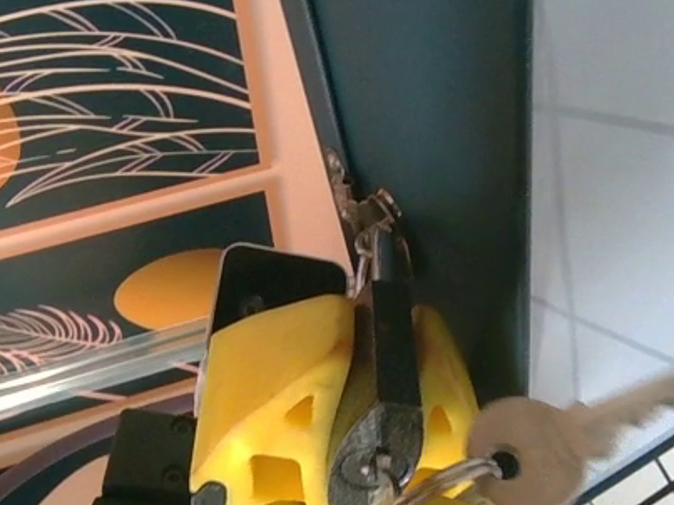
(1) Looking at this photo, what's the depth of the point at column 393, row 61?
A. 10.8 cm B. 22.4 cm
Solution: A
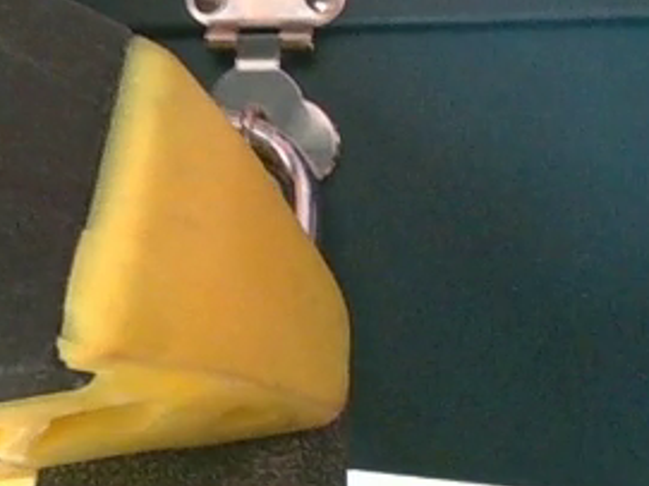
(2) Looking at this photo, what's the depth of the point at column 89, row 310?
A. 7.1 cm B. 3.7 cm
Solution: A
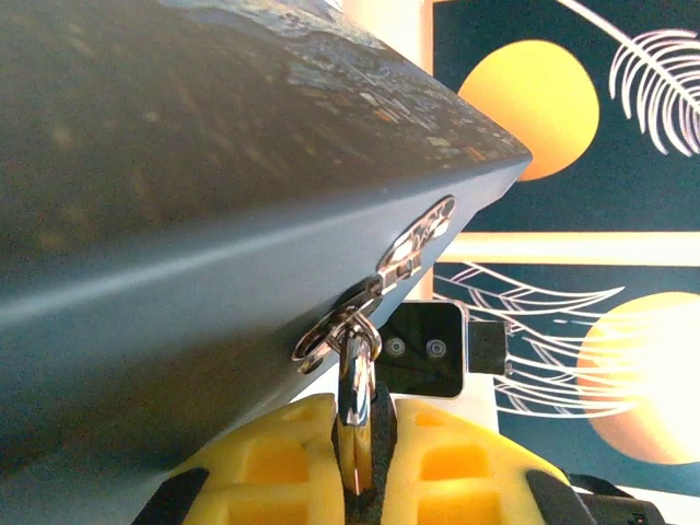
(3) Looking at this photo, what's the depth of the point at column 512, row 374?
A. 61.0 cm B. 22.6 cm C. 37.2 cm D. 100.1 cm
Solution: A
